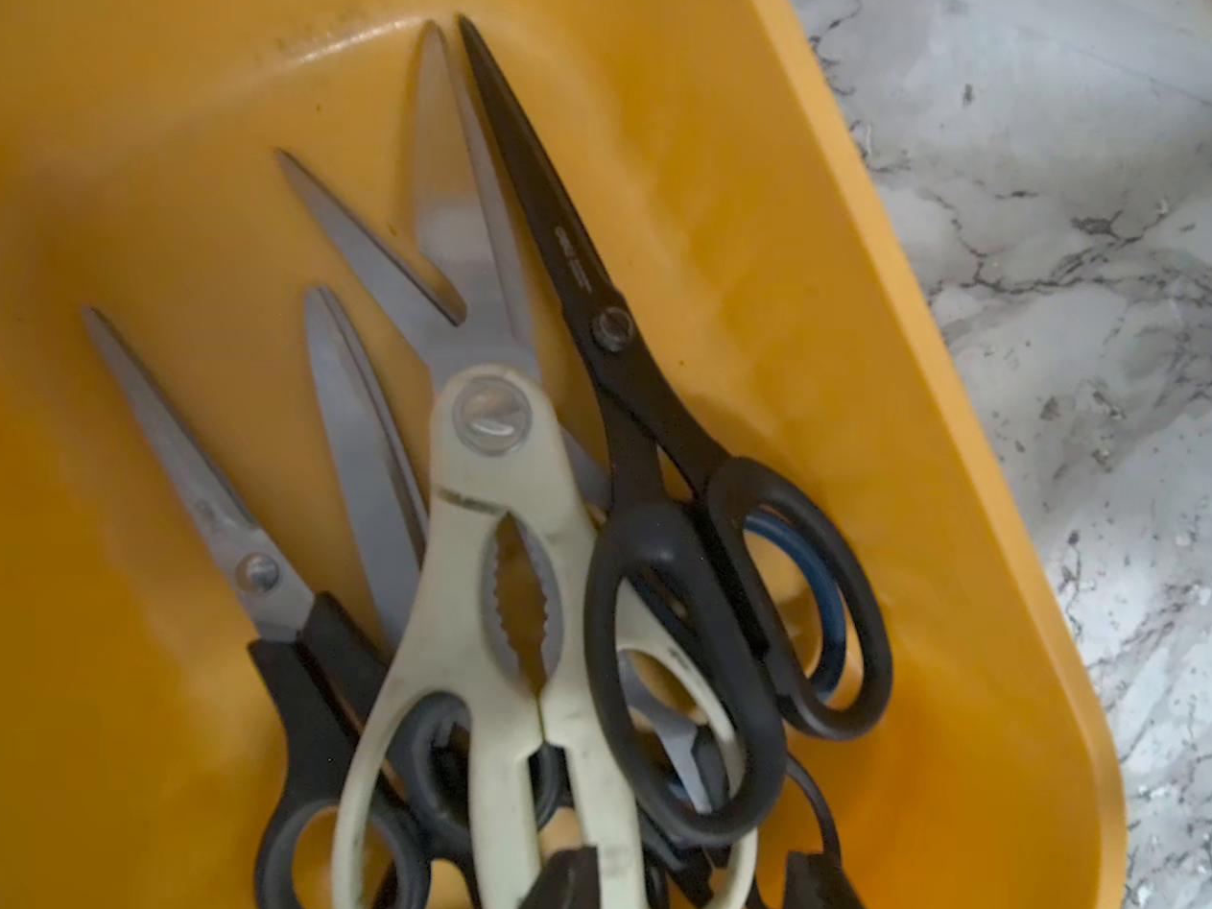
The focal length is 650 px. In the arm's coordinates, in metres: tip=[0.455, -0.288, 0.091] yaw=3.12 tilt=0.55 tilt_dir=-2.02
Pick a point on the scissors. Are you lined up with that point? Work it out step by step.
Scissors: pixel (354, 427)
Spot straight below the gripper: (674, 848)
Error right in the image ≈ -0.060 m
Error up in the image ≈ 0.070 m
Image right, in the arm's axes = (cos(yaw), sin(yaw)) = (cos(3.12), sin(3.12)) = (-1.000, 0.022)
Image up, in the arm's axes = (-sin(yaw), cos(yaw)) = (-0.022, -1.000)
Move = error right × image right + error up × image up = -0.060 × (-1.000, 0.022) + 0.070 × (-0.022, -1.000) = (0.058, -0.071) m
Goal = tip + move = (0.455, -0.288) + (0.058, -0.071) = (0.513, -0.359) m
Length of the move = √(0.058² + (-0.071)²) = 0.092 m
Lined up (within 0.02 m)? 0.092 ≥ 0.02, so no
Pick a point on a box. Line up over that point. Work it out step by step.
Box: pixel (906, 348)
Spot straight below the gripper: (674, 848)
Error right in the image ≈ 0.035 m
Error up in the image ≈ 0.076 m
Image right, in the arm's axes = (cos(yaw), sin(yaw)) = (cos(3.12), sin(3.12)) = (-1.000, 0.022)
Image up, in the arm's axes = (-sin(yaw), cos(yaw)) = (-0.022, -1.000)
Move = error right × image right + error up × image up = 0.035 × (-1.000, 0.022) + 0.076 × (-0.022, -1.000) = (-0.037, -0.075) m
Goal = tip + move = (0.455, -0.288) + (-0.037, -0.075) = (0.418, -0.363) m
Length of the move = √((-0.037)² + (-0.075)²) = 0.084 m
Lined up to begin with (within 0.02 m)? 0.084 ≥ 0.02, so no
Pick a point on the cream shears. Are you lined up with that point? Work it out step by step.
Cream shears: pixel (498, 490)
Spot straight below the gripper: (674, 848)
Error right in the image ≈ -0.028 m
Error up in the image ≈ 0.055 m
Image right, in the arm's axes = (cos(yaw), sin(yaw)) = (cos(3.12), sin(3.12)) = (-1.000, 0.022)
Image up, in the arm's axes = (-sin(yaw), cos(yaw)) = (-0.022, -1.000)
Move = error right × image right + error up × image up = -0.028 × (-1.000, 0.022) + 0.055 × (-0.022, -1.000) = (0.027, -0.056) m
Goal = tip + move = (0.455, -0.288) + (0.027, -0.056) = (0.482, -0.344) m
Length of the move = √(0.027² + (-0.056)²) = 0.062 m
Lined up (within 0.02 m)? 0.062 ≥ 0.02, so no
